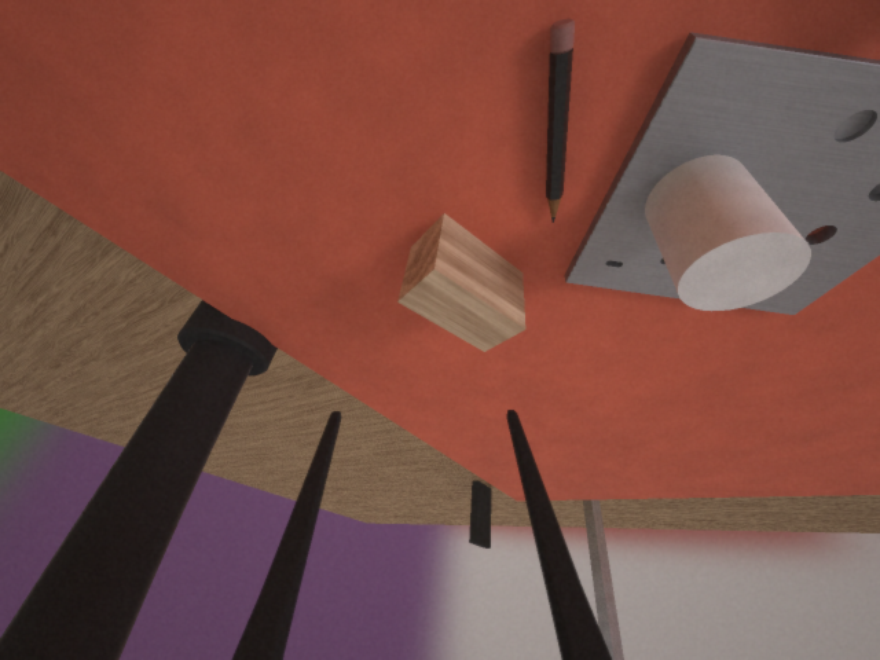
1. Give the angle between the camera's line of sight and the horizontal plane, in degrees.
Approximately 37°
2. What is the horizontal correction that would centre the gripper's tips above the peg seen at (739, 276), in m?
Approximately 0.13m
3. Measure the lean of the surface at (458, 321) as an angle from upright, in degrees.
Approximately 90°
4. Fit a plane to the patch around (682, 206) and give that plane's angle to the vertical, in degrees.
Approximately 0°
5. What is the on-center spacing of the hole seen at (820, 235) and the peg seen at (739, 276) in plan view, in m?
Approximately 0.08m
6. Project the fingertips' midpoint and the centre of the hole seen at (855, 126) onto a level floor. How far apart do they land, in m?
Approximately 0.19m
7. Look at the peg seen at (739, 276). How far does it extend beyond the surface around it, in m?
Approximately 0.06m
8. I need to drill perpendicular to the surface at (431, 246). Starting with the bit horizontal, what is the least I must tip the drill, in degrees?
Approximately 0°
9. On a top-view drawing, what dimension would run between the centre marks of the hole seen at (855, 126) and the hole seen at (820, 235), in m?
Approximately 0.06m
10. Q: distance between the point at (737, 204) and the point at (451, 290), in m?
Approximately 0.14m
